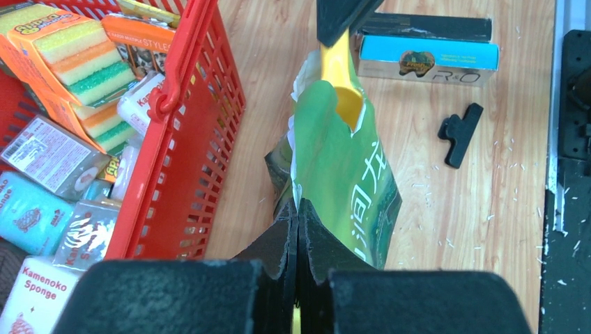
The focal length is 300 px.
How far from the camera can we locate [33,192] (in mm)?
360

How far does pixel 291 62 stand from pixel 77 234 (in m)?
0.372

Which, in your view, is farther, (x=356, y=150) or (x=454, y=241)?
(x=454, y=241)

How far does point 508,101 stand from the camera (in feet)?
1.452

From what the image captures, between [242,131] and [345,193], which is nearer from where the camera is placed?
[345,193]

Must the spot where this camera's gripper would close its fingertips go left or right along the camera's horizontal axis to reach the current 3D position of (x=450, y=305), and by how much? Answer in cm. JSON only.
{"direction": "right", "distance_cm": 1.7}

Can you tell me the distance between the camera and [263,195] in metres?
0.447

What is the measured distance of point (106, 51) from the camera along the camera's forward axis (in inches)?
13.52

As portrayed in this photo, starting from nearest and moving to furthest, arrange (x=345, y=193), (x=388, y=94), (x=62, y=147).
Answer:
1. (x=345, y=193)
2. (x=62, y=147)
3. (x=388, y=94)

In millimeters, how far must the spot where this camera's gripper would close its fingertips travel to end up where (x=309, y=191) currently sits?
11

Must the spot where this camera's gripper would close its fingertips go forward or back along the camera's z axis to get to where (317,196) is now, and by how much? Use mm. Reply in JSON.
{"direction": "forward", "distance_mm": 19}

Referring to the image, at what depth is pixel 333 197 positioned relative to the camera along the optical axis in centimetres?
18.9

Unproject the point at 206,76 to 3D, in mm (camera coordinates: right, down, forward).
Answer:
(-96, -95, 304)

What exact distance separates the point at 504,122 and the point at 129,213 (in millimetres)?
485

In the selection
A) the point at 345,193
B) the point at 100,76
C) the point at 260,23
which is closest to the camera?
the point at 345,193

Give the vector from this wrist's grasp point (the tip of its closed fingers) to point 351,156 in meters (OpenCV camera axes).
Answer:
(0.037, -0.027, 0.065)

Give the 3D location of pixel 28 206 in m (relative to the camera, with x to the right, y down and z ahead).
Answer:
(-0.327, 0.044, 0.357)

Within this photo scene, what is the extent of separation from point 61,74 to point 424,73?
452mm

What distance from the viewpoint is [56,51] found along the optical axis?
30.4 centimetres

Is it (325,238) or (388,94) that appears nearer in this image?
(325,238)

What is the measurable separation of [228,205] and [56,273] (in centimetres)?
21.0

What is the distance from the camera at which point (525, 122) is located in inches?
17.06

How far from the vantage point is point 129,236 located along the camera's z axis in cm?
20.9

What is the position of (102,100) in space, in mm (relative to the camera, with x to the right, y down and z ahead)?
(-224, -78, 336)

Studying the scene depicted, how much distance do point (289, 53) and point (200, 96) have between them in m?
0.241

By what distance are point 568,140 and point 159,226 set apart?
1.727 feet

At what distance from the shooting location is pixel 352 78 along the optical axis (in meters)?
0.228
